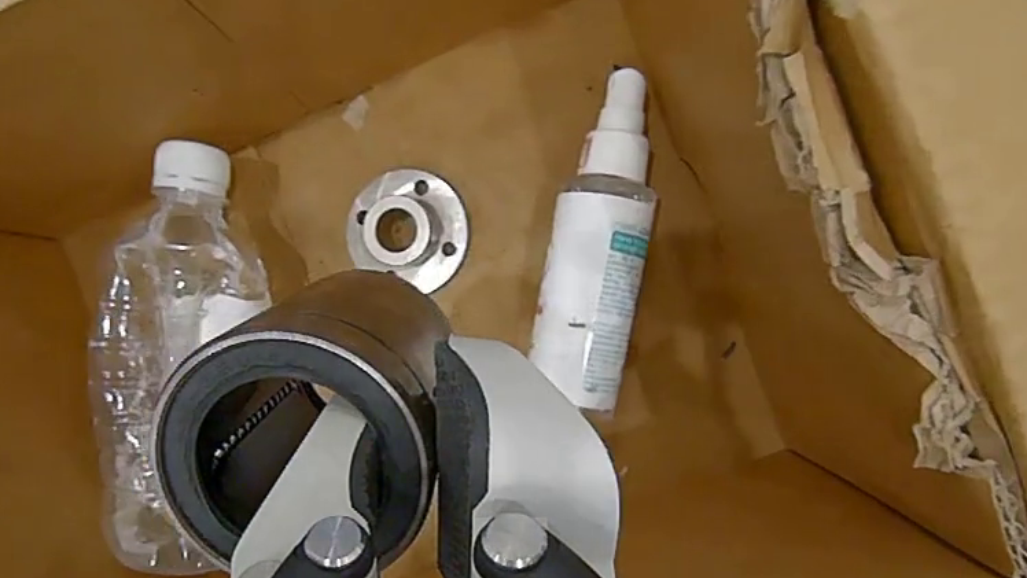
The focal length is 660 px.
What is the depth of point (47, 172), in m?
0.265
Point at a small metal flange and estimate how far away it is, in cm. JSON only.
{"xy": [405, 221], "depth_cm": 30.4}
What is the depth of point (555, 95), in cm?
29.5
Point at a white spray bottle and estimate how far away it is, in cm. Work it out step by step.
Pixel: (600, 267)
Edges: (552, 229), (646, 248)
Size in the image = sqrt((646 - 552)^2 + (248 - 229)^2) = 96 px
Physical size: about 3.8 cm
Distance from the camera = focal length * physical size / size in the image = 660 * 3.8 / 96 = 26.1 cm
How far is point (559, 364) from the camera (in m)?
0.260
